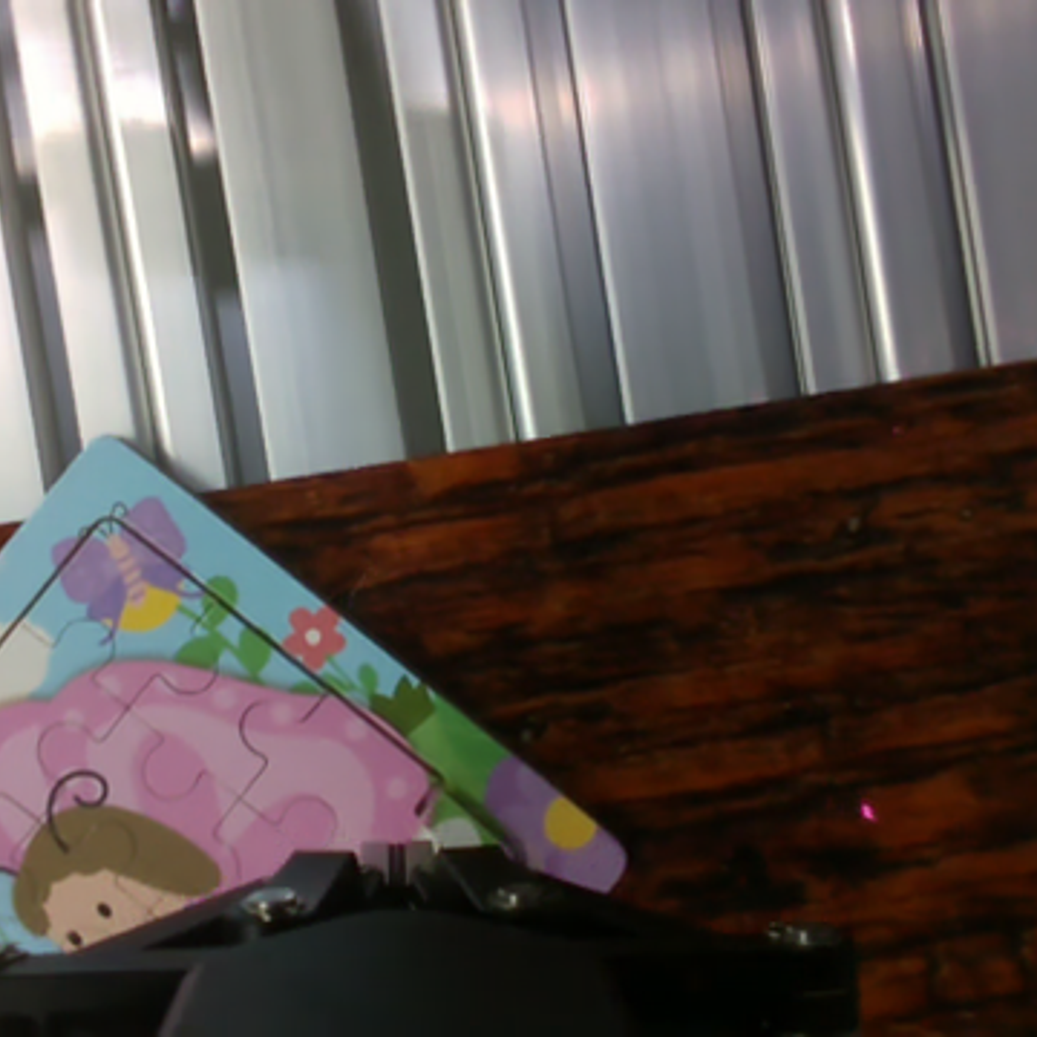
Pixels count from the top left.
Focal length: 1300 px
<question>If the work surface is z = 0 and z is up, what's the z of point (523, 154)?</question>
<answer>around 0 millimeters</answer>
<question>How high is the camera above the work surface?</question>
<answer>around 285 millimeters</answer>
